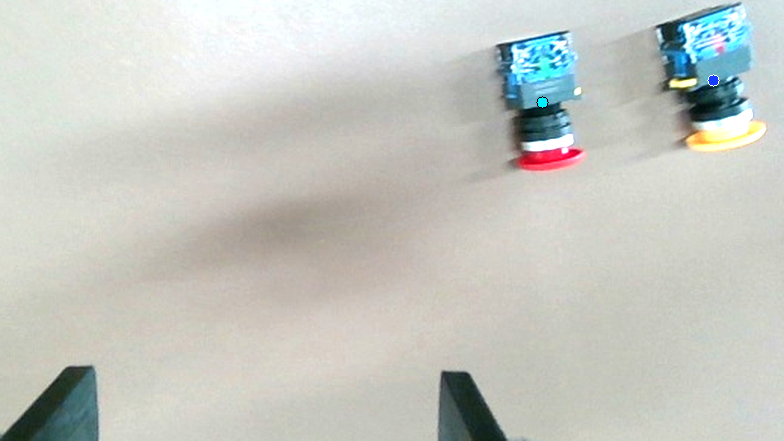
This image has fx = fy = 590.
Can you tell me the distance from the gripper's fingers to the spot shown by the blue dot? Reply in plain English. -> Straight-line range from the fingertips to the spot shown by the blue dot: 12.3 inches.
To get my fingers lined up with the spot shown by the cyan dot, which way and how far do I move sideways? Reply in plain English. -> Laterally, the spot shown by the cyan dot lies away from the gripper tips by 5.7 inches to the right.
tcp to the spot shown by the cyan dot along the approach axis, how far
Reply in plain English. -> The remaining forward travel before the fingers are even with the spot shown by the cyan dot is 7.0 inches.
